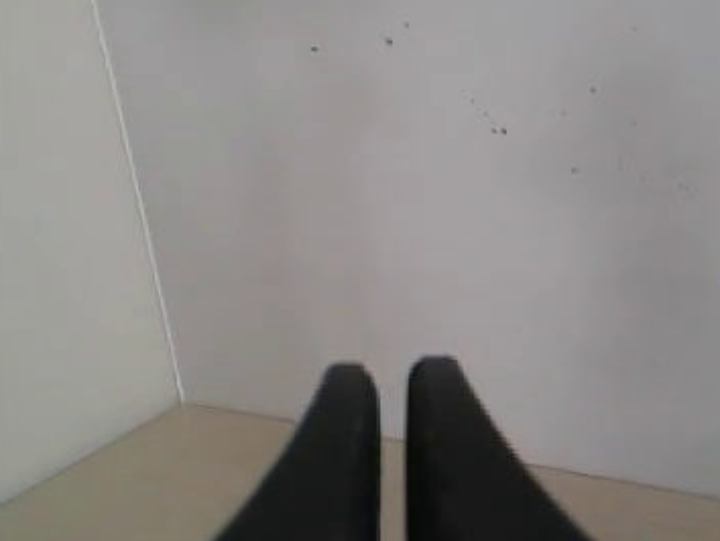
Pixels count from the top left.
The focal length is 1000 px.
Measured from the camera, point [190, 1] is 107.3 centimetres away.
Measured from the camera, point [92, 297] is 120.4 centimetres away.
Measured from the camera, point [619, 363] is 87.4 centimetres away.
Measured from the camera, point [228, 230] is 115.7 centimetres away.
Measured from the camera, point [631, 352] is 86.2 centimetres away.
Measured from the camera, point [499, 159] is 88.4 centimetres away.
